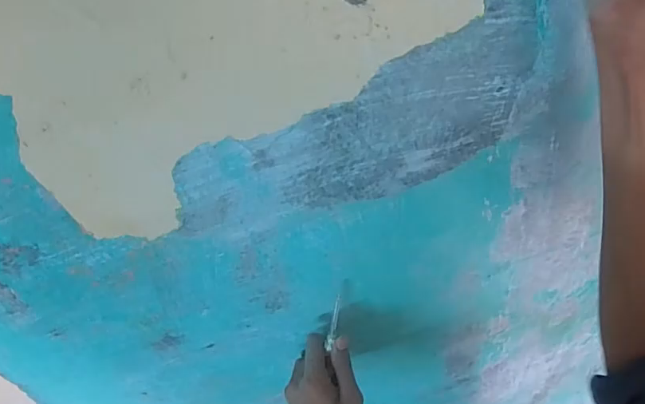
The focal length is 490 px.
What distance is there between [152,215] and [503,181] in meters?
0.30

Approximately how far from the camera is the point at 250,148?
0.34 metres

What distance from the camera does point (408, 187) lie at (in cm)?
40.2

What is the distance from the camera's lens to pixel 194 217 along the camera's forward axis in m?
0.38

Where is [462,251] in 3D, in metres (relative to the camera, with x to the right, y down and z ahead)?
(0.140, 0.049, 0.477)

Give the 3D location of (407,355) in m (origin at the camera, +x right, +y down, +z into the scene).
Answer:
(0.110, 0.200, 0.612)

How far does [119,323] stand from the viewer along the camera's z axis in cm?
44.5

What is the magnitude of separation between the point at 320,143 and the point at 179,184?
0.11 meters

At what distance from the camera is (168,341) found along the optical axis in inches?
18.96

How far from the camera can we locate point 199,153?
0.34m

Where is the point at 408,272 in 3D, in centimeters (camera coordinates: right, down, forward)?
(8.6, 7.0, 48.4)

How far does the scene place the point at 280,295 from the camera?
0.47m

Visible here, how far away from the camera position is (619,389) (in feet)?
0.98

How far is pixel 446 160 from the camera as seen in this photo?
1.275 ft
